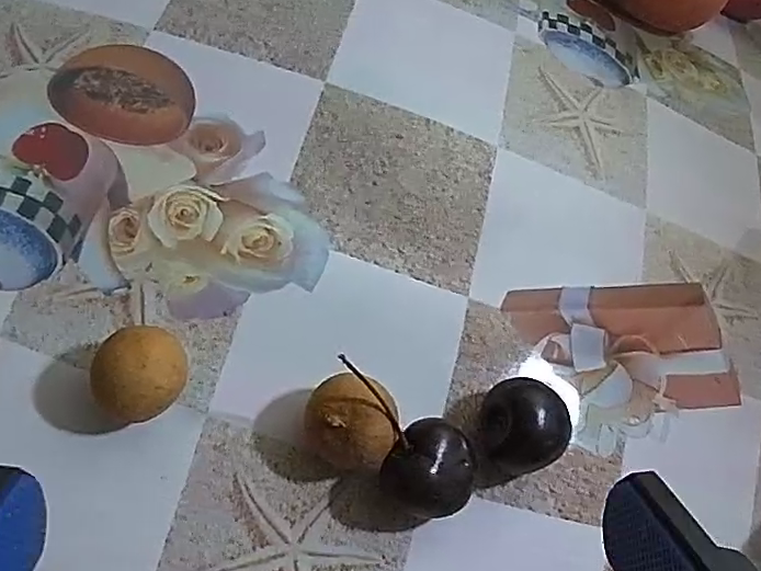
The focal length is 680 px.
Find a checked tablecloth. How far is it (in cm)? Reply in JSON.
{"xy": [383, 181], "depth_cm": 22.3}
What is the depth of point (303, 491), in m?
0.18
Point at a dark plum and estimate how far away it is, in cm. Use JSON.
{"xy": [524, 422], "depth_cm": 17.8}
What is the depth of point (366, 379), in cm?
16.7
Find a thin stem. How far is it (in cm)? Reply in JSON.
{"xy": [368, 384], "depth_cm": 16.6}
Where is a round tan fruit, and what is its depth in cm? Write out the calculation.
Location: (137, 374)
Opposite edges: (102, 408), (173, 336)
Apparent size = √((173 - 102)² + (408 - 336)²) = 101 px
Actual size ≈ 2.6 cm
Distance = focal length · actual size / apparent size = 680 · 2.6 / 101 = 17.5 cm
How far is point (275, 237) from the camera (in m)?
0.21
